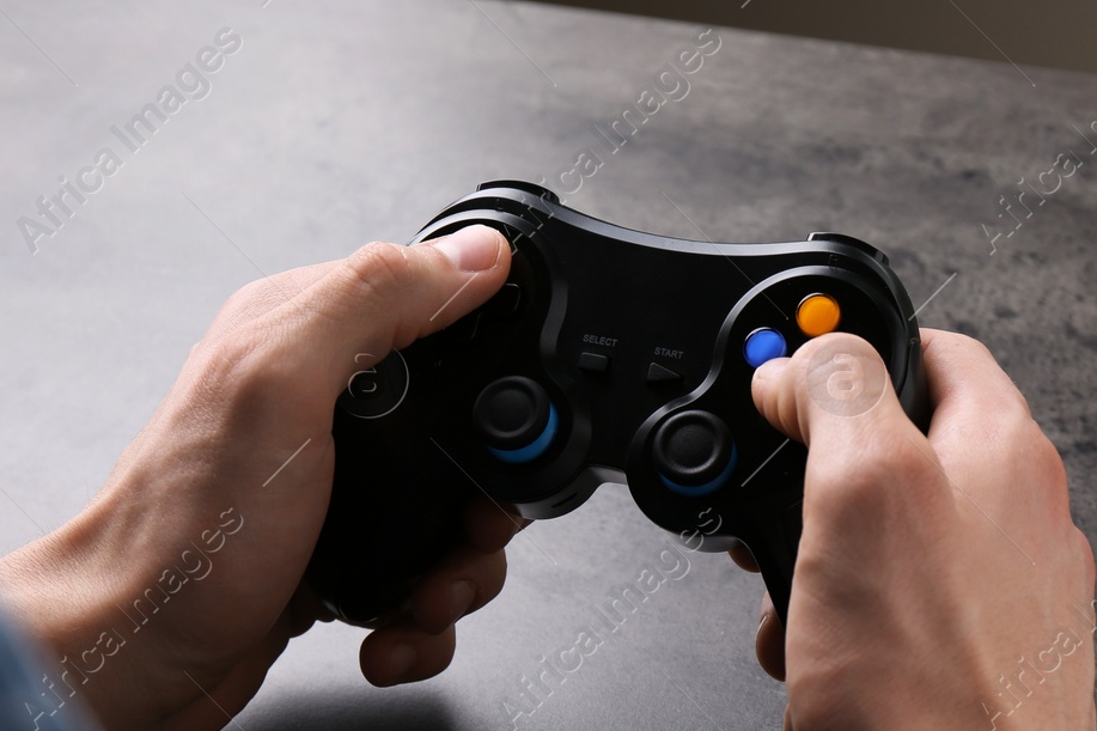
The real-world distance between the black game controller located at (595, 394) and the spot at (163, 728) is approximately 14 centimeters.
The black game controller located at (595, 394) has a depth from the camera of 45 centimeters.
Relative to the camera, the spot at (163, 728) sits at a depth of 45 centimeters.
Comparing how far the spot at (676, 449) and the spot at (893, 501) are from the camera, the nearer is the spot at (893, 501).
From where the picture was taken, the spot at (604, 675) is about 47 centimeters away.
In the real scene, the spot at (893, 501) and the spot at (676, 449) are separated by 7 centimeters, point to point.
